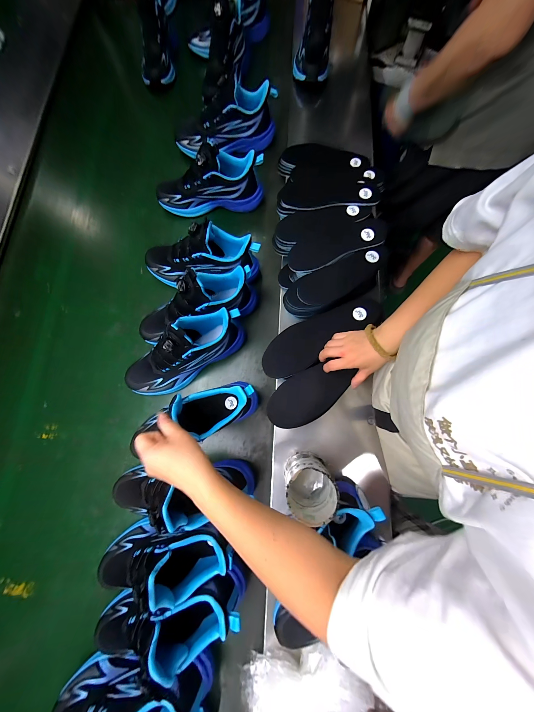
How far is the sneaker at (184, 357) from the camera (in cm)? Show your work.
Opposite edges: (132, 391), (235, 319)
Physical size across the line of sight ≈ 26.7 cm
Size in the image = sqrt((235 - 132)^2 + (391 - 319)^2) = 126 px
Focal length ≈ 230 px
Distance from the camera = focal length * physical size / size in the image = 230 * 26.7 / 126 = 48.7 cm
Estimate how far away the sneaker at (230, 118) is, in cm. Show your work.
Opposite edges: (176, 134), (274, 134)
Physical size across the line of sight ≈ 26.4 cm
Size in the image = 274 - 176 = 98 px
Distance from the camera = focal length * physical size / size in the image = 230 * 26.4 / 98 = 62.0 cm
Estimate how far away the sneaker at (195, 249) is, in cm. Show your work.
Opposite edges: (145, 255), (253, 247)
Physical size across the line of sight ≈ 25.4 cm
Size in the image = sqrt((253 - 145)^2 + (255 - 247)^2) = 108 px
Distance from the camera = focal length * physical size / size in the image = 230 * 25.4 / 108 = 54.1 cm
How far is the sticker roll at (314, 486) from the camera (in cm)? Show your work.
Opposite edges: (311, 453), (311, 528)
Physical size across the line of sight ≈ 13.4 cm
Size in the image = 528 - 453 = 75 px
Distance from the camera = focal length * physical size / size in the image = 230 * 13.4 / 75 = 41.1 cm
